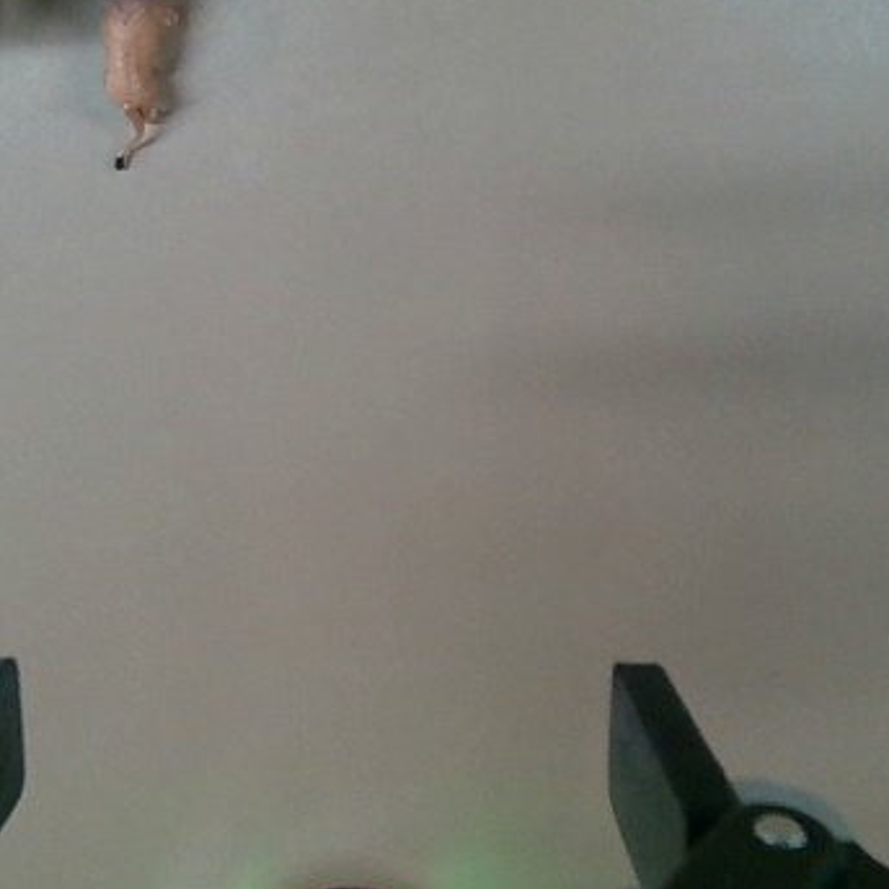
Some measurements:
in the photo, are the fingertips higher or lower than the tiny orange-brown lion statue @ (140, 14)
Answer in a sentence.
The fingertips are lower in the photo.
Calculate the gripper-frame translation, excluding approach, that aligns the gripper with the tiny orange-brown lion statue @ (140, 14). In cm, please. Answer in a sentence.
To point right at the tiny orange-brown lion statue @ (140, 14), I need to shift 11.5 cm to the left and 20.3 cm up.
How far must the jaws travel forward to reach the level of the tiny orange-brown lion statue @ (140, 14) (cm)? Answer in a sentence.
The approach depth from the fingertips to the tiny orange-brown lion statue @ (140, 14) is about 37.3 cm.
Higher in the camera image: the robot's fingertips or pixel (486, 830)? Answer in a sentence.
The robot's fingertips are higher in the camera image.
